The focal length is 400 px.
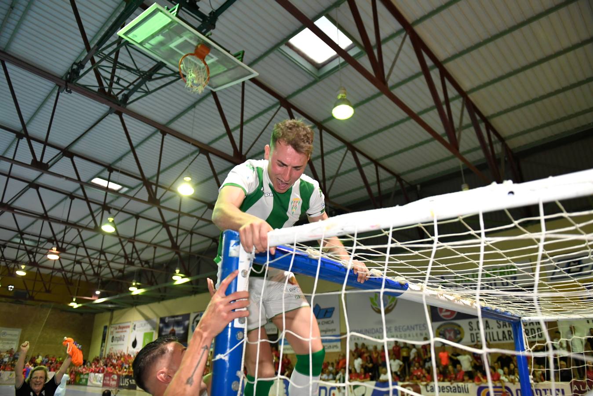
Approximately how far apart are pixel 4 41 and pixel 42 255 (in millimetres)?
20453

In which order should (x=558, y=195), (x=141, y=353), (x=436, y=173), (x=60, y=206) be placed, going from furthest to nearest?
(x=60, y=206) > (x=436, y=173) > (x=141, y=353) > (x=558, y=195)

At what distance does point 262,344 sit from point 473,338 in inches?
456

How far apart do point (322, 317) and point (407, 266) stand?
13.9 meters

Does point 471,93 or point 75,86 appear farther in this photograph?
point 471,93

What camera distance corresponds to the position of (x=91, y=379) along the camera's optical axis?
2402cm

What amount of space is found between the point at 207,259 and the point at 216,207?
831 inches

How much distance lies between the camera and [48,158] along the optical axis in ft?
48.6

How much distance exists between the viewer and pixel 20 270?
21.8 metres

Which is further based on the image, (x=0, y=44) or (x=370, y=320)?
(x=370, y=320)

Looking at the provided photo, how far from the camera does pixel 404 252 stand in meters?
16.0

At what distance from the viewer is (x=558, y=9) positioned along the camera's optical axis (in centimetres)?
799

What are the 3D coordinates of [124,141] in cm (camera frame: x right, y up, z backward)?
(-579, 190, -1337)

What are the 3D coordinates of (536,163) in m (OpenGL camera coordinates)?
(7.52, 1.09, -12.45)

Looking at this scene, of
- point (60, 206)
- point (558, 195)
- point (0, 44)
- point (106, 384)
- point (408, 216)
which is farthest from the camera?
point (106, 384)

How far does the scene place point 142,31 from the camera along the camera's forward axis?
609 centimetres

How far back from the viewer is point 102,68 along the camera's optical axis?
905 cm

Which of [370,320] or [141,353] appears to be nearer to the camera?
[141,353]

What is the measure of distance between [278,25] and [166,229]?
1058 centimetres

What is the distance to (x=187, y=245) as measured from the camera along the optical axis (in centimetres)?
2281

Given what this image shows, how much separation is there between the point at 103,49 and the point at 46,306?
2969 cm

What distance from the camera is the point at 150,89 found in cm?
1098

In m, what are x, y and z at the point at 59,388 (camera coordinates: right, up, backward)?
(-3.56, -2.86, -5.97)
